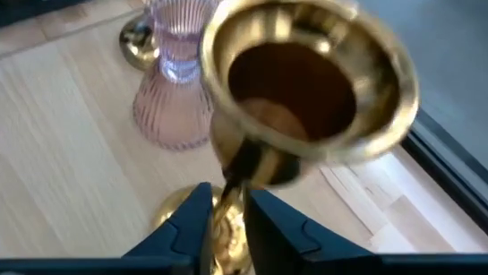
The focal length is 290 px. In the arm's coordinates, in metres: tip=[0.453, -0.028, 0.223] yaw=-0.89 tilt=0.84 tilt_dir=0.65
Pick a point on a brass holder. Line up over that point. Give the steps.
Brass holder: pixel (140, 50)
Spot straight below the gripper: (219, 237)
Gap right in the image ~ -0.061 m
Gap up in the image ~ 0.146 m
Image right, in the arm's axes = (cos(yaw), sin(yaw)) = (cos(-0.89), sin(-0.89)) = (0.629, -0.777)
Image up, in the arm's axes = (-sin(yaw), cos(yaw)) = (0.777, 0.629)
Move = gap right * image right + gap up * image up = -0.061 * (0.629, -0.777) + 0.146 * (0.777, 0.629) = (0.075, 0.139) m
New position = tip + move = (0.453, -0.028) + (0.075, 0.139) = (0.528, 0.111) m
Distance to move = sqrt(0.075**2 + 0.139**2) = 0.158 m
Already lined up (within 0.02 m)? 0.158 >= 0.02, so no
